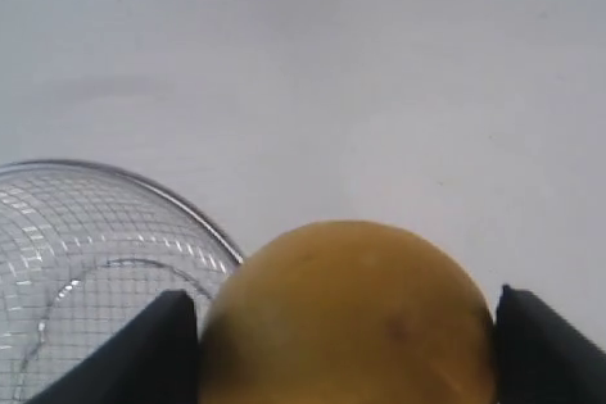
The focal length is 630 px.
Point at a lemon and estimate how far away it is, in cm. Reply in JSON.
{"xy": [349, 382], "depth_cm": 10.2}
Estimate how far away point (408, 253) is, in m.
0.117
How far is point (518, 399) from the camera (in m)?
0.105
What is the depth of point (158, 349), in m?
0.095
